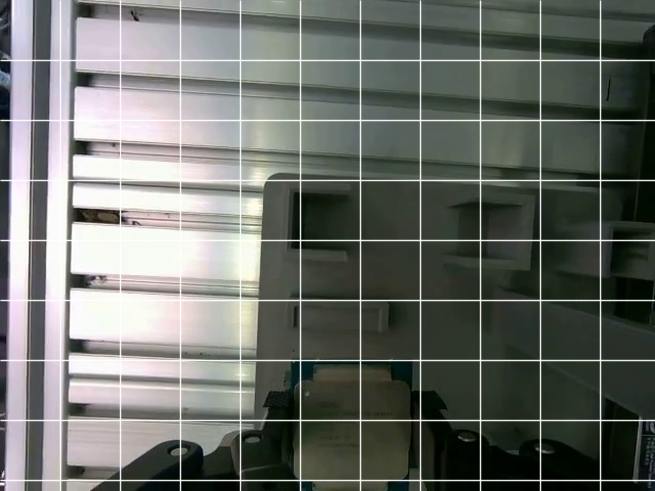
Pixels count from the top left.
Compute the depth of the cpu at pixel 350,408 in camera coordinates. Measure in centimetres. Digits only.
14.1
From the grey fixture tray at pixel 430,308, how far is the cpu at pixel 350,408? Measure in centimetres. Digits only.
11.6
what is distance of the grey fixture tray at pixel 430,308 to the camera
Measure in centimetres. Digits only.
24.2
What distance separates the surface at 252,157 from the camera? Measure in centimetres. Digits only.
24.1
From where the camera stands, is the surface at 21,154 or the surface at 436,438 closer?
surface at 436,438
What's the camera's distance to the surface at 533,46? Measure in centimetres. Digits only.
24.3
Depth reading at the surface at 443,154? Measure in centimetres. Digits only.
24.4
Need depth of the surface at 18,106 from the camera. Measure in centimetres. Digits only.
23.2
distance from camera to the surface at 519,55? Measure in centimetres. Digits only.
24.2
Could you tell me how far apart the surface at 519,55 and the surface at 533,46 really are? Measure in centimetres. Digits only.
1.1
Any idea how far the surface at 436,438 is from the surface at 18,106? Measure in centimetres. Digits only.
27.8
